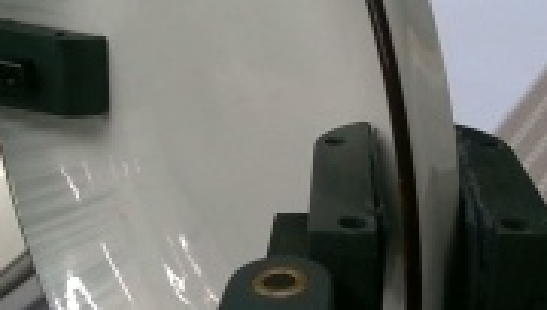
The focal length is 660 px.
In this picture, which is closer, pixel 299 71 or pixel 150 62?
pixel 299 71

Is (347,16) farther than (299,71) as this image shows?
No

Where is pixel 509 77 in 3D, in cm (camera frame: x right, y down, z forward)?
(12.1, -4.0, 32.7)

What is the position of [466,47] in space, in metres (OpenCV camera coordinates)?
(0.109, -0.061, 0.362)

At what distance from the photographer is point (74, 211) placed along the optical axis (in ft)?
0.681

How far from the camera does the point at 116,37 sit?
0.191 metres

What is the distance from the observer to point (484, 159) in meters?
0.092

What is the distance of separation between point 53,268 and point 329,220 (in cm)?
15.2

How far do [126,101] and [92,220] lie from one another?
0.038 m

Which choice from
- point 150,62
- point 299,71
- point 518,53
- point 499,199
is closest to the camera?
point 499,199

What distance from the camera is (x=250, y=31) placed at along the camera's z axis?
14.9cm

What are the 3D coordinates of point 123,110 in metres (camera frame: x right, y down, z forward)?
(-0.043, -0.013, 0.197)

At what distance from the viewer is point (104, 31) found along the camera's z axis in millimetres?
193

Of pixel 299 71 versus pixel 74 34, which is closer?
pixel 299 71

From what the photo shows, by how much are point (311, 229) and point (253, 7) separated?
80 millimetres

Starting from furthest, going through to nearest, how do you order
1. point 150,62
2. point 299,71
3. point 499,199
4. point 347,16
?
1. point 150,62
2. point 299,71
3. point 347,16
4. point 499,199

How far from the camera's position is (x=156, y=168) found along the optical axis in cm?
19.0

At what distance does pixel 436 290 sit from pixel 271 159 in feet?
0.260

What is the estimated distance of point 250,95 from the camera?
15.7cm

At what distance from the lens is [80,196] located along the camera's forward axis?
207 mm

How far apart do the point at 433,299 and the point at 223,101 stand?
0.099m

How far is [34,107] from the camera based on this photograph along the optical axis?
194 mm

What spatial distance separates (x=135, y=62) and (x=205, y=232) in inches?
2.03
